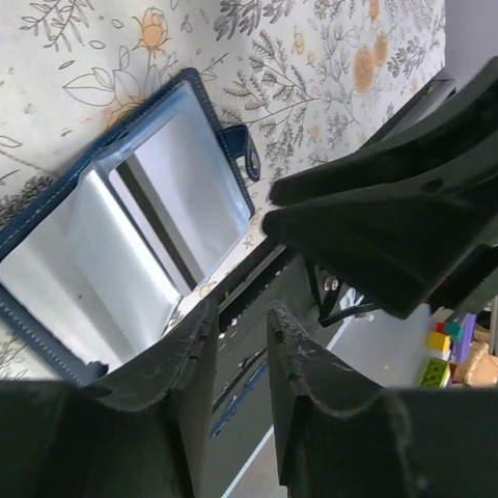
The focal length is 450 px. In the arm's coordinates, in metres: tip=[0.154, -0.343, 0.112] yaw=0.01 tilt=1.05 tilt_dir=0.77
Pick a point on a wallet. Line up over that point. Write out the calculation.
Wallet: at (84, 272)
Going straight down, the gripper lands at: (95, 268)
Error right in the picture ≈ -0.006 m
Error up in the picture ≈ 0.000 m
Picture right, in the arm's axes = (cos(yaw), sin(yaw)) = (cos(0.01), sin(0.01)) = (1.000, 0.010)
Picture up, in the arm's axes = (-sin(yaw), cos(yaw)) = (-0.010, 1.000)
Move = error right × picture right + error up × picture up = -0.006 × (1.000, 0.010) + 0.000 × (-0.010, 1.000) = (-0.006, 0.000) m
New position = tip + move = (0.154, -0.343) + (-0.006, 0.000) = (0.148, -0.343) m
Distance to move = √((-0.006)² + 0.000²) = 0.006 m
Lined up before moving (within 0.02 m)? 0.006 < 0.02, so yes
